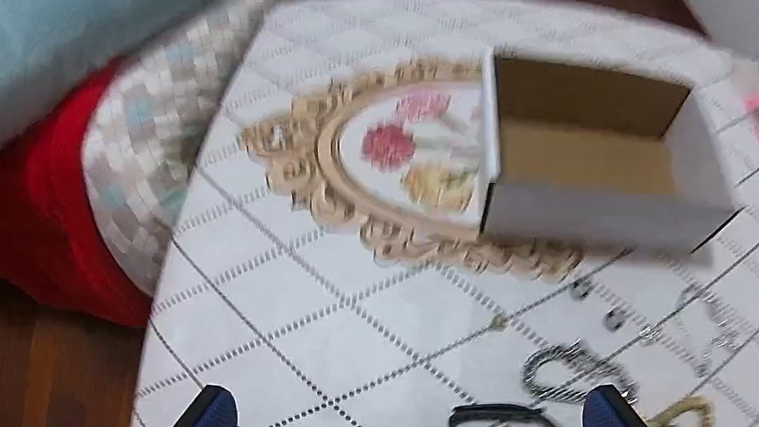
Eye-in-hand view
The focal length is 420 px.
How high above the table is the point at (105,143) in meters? About 0.032 m
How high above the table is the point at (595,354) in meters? About 0.000 m
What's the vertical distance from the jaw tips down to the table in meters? About 0.127 m
